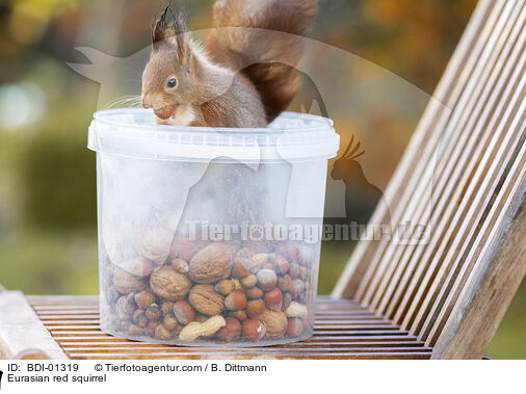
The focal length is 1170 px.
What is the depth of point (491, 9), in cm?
130.5
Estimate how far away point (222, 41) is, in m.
1.138
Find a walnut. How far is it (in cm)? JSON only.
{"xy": [211, 264], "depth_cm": 104.2}
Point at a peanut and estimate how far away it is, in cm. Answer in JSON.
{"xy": [202, 329], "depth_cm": 106.0}
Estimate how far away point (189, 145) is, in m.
1.042
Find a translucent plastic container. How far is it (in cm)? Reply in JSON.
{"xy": [209, 228], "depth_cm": 105.4}
